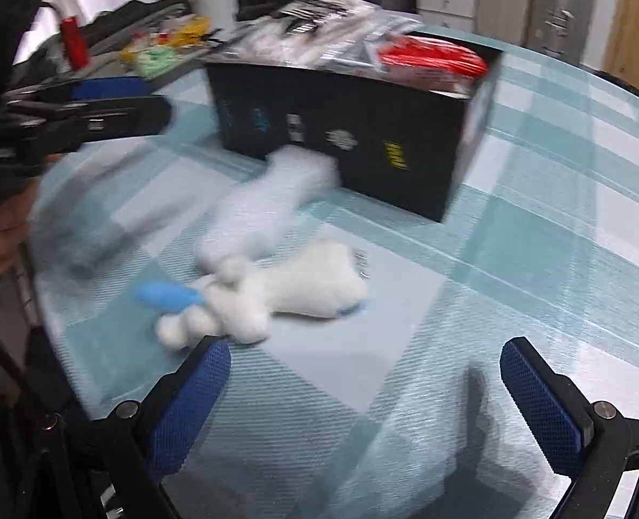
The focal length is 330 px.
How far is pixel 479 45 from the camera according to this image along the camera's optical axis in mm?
187

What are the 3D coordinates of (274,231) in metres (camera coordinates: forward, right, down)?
(0.177, -0.024, -0.015)

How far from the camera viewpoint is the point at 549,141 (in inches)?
9.14

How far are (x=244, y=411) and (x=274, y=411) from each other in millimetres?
14

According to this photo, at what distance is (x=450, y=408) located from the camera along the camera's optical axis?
0.121 metres

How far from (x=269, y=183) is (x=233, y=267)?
0.206 feet

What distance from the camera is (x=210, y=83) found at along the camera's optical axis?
20.8cm

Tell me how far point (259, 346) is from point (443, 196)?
124 millimetres

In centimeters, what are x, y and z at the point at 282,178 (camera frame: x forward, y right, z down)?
(18.9, -2.2, -4.7)

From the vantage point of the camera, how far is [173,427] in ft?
0.235

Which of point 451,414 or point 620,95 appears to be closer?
point 451,414

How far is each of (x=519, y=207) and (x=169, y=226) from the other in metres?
0.234

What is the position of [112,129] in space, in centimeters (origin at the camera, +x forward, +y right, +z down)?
(11.1, -8.9, -5.2)

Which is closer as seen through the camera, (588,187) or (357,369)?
(357,369)

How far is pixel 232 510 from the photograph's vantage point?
0.103 metres

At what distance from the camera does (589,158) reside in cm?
21.4

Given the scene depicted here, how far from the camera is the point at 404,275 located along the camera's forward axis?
0.541 feet

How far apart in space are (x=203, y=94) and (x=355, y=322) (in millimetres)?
349

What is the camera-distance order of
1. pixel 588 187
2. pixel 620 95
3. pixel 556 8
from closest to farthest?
pixel 588 187, pixel 620 95, pixel 556 8

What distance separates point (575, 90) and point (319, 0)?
1.245 feet

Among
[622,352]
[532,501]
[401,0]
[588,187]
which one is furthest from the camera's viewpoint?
[401,0]

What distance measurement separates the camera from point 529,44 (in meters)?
1.335

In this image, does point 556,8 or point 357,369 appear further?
point 556,8
